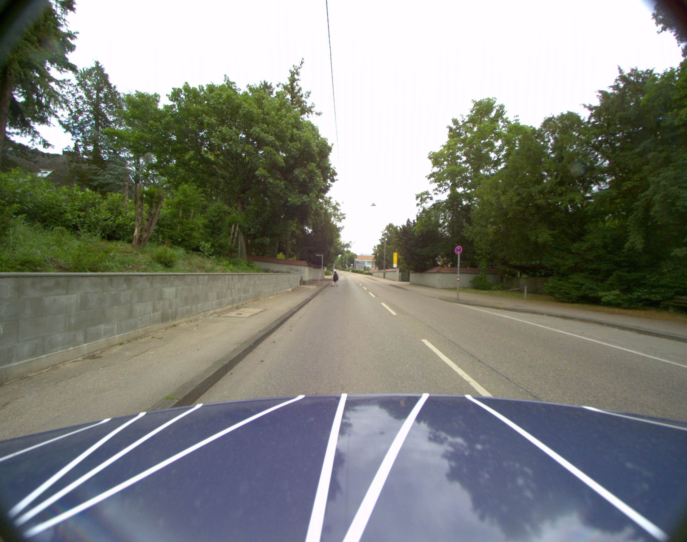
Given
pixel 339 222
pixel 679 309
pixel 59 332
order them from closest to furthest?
pixel 59 332, pixel 679 309, pixel 339 222

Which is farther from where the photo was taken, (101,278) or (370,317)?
(370,317)

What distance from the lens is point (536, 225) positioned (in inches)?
513

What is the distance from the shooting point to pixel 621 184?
441 inches

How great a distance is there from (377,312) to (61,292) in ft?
26.5

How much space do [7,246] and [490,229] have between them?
16264mm

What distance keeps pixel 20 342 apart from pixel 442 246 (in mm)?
26940

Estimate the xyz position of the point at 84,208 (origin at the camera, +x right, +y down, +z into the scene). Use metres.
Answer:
(-7.87, -1.96, 7.30)

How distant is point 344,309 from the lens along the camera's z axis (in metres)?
10.3

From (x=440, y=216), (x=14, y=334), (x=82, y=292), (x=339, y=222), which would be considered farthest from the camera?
(x=339, y=222)

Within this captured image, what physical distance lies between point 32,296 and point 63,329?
60 centimetres

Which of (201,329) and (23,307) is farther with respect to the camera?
(201,329)

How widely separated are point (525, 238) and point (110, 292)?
1761cm

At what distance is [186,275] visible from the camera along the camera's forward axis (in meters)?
7.60

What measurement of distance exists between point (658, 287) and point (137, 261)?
62.0ft

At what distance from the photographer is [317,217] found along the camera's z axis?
56.0 feet

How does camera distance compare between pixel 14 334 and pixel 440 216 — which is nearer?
pixel 14 334

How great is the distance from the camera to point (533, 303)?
12.8 meters

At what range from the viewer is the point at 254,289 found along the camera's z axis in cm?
1041

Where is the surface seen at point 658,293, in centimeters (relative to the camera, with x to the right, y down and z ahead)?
(1276, 80, 982)

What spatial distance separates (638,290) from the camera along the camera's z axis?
33.9 ft

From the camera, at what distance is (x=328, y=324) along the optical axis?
7.44m

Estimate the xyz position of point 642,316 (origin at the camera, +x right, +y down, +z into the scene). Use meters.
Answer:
(11.48, 1.65, 9.32)
